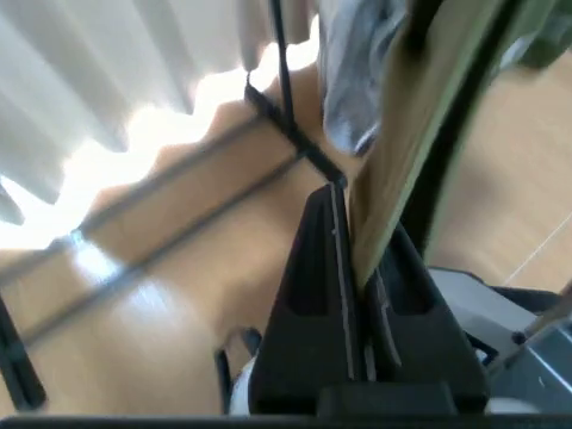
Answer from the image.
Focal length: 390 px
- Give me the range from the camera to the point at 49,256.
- 35.6 inches.
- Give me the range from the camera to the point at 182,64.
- 33.8 inches.
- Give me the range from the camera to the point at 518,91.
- 38.1 inches.
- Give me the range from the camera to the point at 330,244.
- 5.2 inches.
